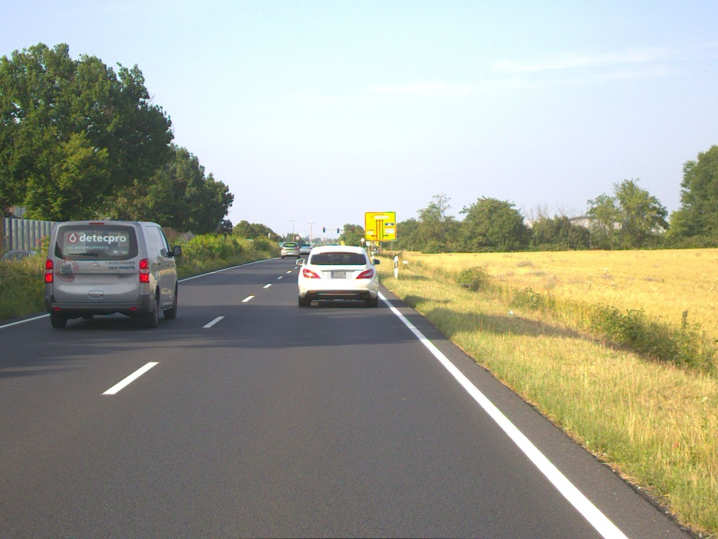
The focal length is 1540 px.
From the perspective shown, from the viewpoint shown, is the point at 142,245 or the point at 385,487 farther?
the point at 142,245

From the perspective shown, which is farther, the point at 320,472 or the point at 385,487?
the point at 320,472

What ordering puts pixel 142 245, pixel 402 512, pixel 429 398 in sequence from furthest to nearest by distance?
pixel 142 245
pixel 429 398
pixel 402 512

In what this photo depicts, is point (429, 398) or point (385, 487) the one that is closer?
point (385, 487)

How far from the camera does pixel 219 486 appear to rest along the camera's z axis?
31.7ft

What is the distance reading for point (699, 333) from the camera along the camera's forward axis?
28.8m

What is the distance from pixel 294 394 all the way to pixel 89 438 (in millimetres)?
3750

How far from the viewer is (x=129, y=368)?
59.3 ft

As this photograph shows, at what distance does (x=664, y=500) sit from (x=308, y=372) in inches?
340

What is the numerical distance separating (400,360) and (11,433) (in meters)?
8.00

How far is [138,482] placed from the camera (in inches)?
385

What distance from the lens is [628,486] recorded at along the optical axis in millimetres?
9547

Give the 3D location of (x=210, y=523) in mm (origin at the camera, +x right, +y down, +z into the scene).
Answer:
(-799, 1353, 8241)

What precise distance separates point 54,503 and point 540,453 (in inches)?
145

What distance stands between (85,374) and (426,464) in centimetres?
763

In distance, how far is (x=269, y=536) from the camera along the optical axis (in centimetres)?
787

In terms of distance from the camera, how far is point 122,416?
522 inches

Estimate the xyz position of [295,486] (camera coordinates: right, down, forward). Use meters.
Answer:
(-0.40, 1.33, 9.51)

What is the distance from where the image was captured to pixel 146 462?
34.9ft

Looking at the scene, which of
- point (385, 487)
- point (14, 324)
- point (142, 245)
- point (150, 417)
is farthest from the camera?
point (14, 324)

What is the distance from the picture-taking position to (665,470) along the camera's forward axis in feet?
33.0

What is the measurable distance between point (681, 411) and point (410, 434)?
10.4ft

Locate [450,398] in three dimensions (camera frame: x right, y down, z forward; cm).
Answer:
(88, 124, 1489)
